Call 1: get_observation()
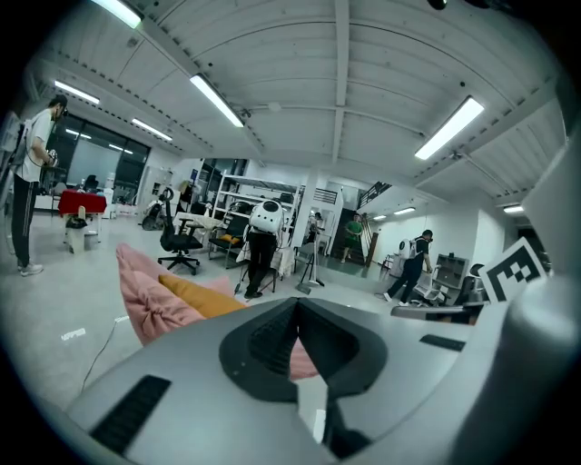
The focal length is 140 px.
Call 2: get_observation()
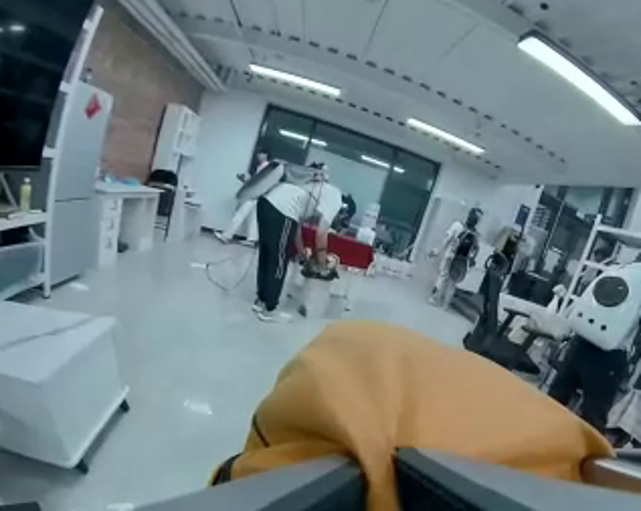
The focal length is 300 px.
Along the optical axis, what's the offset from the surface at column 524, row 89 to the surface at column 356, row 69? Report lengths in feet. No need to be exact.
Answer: Taking the surface at column 524, row 89 as the reference, the surface at column 356, row 69 is farther away by 3 feet.
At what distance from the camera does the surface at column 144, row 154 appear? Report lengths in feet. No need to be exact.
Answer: Relative to the camera, the surface at column 144, row 154 sits at a depth of 13 feet.
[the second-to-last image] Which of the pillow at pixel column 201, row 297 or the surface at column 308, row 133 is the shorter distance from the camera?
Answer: The pillow at pixel column 201, row 297 and the surface at column 308, row 133 differ in depth, and the closer of them is the pillow at pixel column 201, row 297.
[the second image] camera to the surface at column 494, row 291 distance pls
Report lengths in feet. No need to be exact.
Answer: Looking through the camera, the surface at column 494, row 291 is about 6 feet away.
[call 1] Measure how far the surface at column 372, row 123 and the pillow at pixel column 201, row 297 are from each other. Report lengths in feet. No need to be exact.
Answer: Measured in 3D, the distance from the surface at column 372, row 123 to the pillow at pixel column 201, row 297 is 9 feet.
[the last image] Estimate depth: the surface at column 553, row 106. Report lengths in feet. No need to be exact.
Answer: The camera sees the surface at column 553, row 106 at a depth of 8 feet.
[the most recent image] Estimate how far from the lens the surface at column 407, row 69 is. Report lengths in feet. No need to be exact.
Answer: The z-distance from the camera to the surface at column 407, row 69 is 11 feet.
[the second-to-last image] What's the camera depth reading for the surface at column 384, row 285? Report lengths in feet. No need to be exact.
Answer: The surface at column 384, row 285 lies at roughly 9 feet from the camera.
